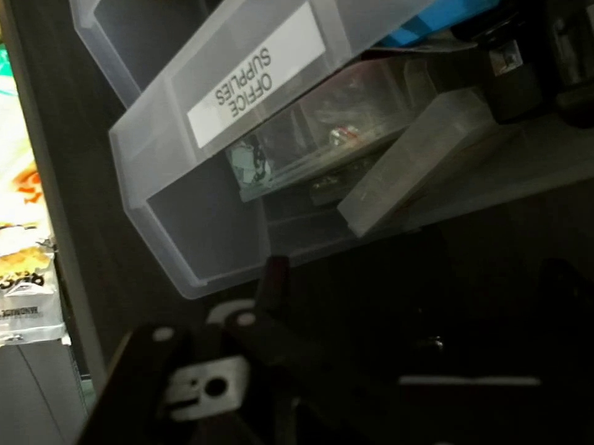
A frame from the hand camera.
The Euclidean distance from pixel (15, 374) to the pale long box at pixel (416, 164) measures four hundred seventy-three centimetres.
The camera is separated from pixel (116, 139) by twenty-eight centimetres.
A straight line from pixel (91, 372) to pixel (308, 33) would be twenty-three centimetres long.
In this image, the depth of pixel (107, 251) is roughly twenty-eight centimetres.
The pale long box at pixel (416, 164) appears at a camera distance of twenty-three centimetres.
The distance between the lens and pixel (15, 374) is four hundred five centimetres.
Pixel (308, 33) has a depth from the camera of fifteen centimetres.
